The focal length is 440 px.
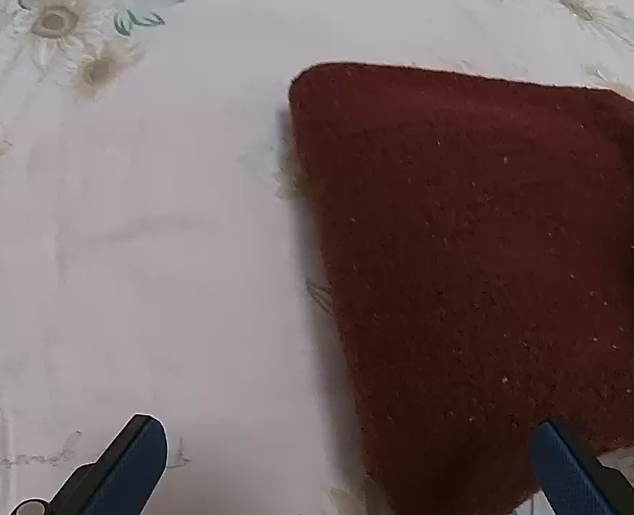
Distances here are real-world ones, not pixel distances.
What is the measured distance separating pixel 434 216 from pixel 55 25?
14.03 inches

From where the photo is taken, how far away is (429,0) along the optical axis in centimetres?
34.3

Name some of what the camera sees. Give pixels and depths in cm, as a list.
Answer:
- flowered bed sheet [115,211]: 22.2 cm
- dark red knitted garment [491,268]: 16.8 cm

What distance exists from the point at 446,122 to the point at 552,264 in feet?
0.282

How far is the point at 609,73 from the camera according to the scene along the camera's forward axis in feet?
1.121

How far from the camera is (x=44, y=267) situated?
0.671ft

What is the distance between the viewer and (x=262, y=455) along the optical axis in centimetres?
17.9

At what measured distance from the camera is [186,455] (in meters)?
0.175

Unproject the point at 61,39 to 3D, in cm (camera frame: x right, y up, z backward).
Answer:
(-21.3, 18.5, -28.4)

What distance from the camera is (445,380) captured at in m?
0.152

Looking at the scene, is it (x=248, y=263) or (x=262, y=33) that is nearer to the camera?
(x=248, y=263)

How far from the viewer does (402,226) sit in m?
0.179

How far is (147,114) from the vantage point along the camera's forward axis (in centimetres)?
25.2

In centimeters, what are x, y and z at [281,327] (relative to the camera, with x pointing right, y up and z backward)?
(-1.7, -3.3, -20.5)

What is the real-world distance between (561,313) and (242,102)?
0.709 ft

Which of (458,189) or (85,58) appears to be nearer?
(458,189)

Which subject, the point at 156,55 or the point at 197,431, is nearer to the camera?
the point at 197,431

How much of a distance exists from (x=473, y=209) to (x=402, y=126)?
5.4 centimetres
